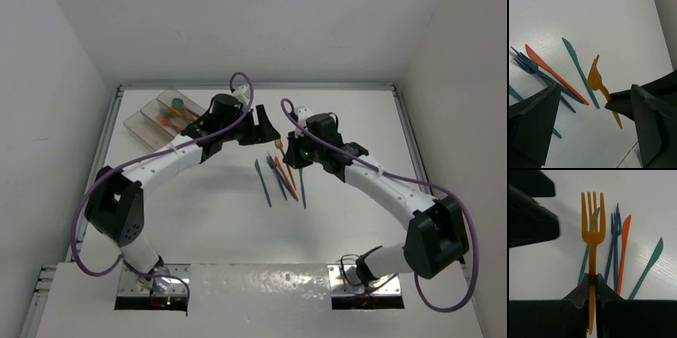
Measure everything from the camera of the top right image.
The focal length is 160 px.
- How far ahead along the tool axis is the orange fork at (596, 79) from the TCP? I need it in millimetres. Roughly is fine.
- 27 mm
